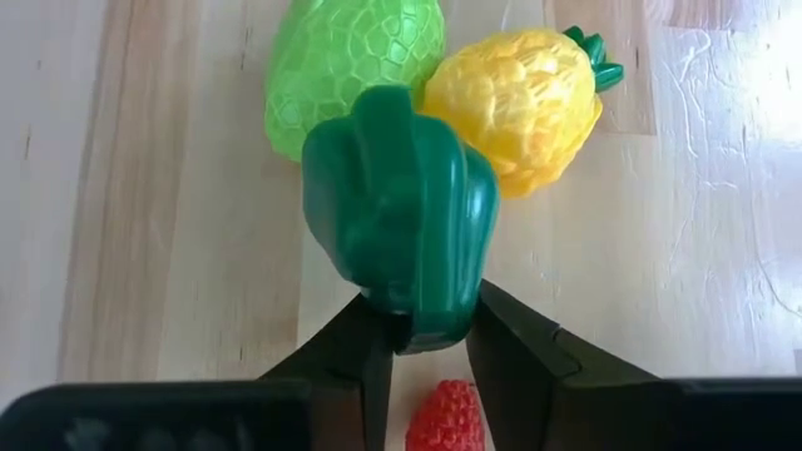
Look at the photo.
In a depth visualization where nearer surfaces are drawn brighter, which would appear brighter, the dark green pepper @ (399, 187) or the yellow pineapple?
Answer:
the dark green pepper
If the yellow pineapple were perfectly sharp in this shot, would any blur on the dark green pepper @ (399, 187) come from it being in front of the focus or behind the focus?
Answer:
in front of the focus
